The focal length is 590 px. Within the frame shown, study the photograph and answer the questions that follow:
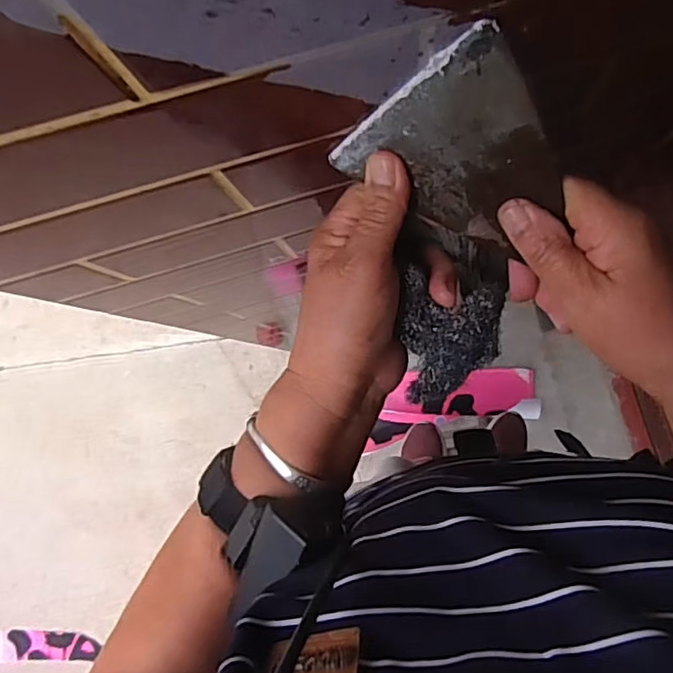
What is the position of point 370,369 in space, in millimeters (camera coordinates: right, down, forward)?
(19, 17, 300)

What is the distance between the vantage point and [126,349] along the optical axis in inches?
74.77

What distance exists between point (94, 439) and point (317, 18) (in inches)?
75.56

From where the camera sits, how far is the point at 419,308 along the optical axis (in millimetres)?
303

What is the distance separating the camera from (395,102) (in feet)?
0.827

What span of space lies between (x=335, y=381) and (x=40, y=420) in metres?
1.866

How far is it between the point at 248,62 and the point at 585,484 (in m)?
0.210

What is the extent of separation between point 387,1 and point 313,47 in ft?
0.097

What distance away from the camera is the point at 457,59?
0.737 ft

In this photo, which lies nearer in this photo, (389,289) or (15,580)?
(389,289)

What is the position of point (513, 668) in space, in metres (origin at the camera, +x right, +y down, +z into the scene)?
(0.060, 0.112, 0.191)

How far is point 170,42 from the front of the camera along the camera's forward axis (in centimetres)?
18.5

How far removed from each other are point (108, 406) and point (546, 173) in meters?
1.852

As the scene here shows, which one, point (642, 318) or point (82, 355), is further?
point (82, 355)

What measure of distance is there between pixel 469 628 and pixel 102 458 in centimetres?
188.9

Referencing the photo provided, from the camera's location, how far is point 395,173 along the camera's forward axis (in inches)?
10.95

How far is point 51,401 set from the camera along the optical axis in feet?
6.299

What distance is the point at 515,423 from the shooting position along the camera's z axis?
4.353 feet

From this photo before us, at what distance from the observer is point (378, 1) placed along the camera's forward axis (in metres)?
0.186

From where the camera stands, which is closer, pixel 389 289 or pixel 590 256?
pixel 590 256

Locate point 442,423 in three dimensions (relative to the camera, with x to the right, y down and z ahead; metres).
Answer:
(0.304, 0.244, 1.634)

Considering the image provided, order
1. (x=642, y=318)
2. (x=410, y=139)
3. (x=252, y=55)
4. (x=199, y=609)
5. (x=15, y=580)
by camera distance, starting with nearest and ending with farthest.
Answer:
(x=252, y=55)
(x=642, y=318)
(x=410, y=139)
(x=199, y=609)
(x=15, y=580)

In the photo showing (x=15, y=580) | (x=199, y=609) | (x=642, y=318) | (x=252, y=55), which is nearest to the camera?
(x=252, y=55)
